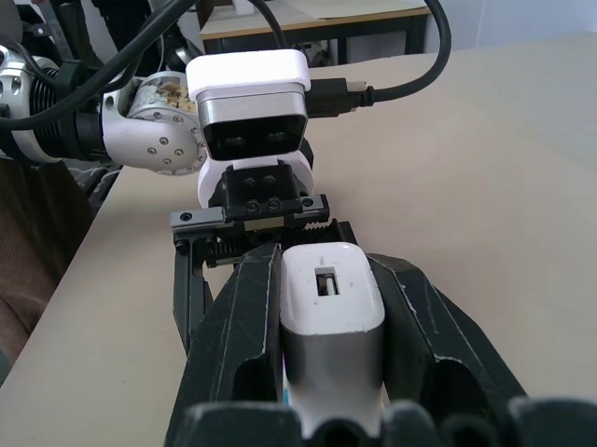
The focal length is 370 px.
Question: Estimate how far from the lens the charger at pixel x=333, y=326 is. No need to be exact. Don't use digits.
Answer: seventy-three millimetres

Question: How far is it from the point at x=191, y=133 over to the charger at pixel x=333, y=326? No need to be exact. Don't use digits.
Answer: two hundred six millimetres

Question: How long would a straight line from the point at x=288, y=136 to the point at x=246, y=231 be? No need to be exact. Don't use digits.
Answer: fifty-one millimetres

